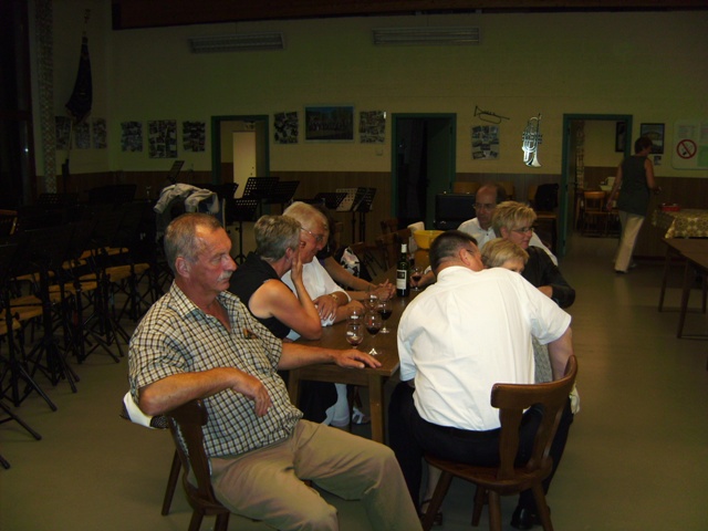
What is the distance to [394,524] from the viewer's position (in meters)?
2.48

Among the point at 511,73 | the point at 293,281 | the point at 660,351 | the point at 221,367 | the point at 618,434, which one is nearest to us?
the point at 221,367

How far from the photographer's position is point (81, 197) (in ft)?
37.1

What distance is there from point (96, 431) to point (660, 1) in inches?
362

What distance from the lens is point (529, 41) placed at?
11008 millimetres

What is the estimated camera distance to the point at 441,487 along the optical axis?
2707mm

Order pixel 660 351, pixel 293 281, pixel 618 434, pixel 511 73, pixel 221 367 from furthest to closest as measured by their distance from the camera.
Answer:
1. pixel 511 73
2. pixel 660 351
3. pixel 618 434
4. pixel 293 281
5. pixel 221 367

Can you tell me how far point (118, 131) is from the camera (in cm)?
1268

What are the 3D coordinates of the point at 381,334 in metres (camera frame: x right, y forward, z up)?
(0.12, 3.25, -0.31)

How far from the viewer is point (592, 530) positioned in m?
3.05

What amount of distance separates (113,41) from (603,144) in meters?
9.82

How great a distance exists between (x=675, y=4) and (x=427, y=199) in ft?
15.7

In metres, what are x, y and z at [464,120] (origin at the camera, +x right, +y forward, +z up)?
(1.73, 11.39, 2.28)

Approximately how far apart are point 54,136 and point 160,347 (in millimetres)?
9601

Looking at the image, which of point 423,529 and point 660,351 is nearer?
point 423,529

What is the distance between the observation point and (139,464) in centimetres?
370

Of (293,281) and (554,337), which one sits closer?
(554,337)

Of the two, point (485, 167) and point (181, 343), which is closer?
point (181, 343)

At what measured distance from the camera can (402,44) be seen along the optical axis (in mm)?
11367

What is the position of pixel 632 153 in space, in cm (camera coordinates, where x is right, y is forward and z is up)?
(417, 1088, 168)

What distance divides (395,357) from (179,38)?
1077cm

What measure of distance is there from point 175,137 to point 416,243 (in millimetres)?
7775

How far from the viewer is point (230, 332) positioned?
99.7 inches
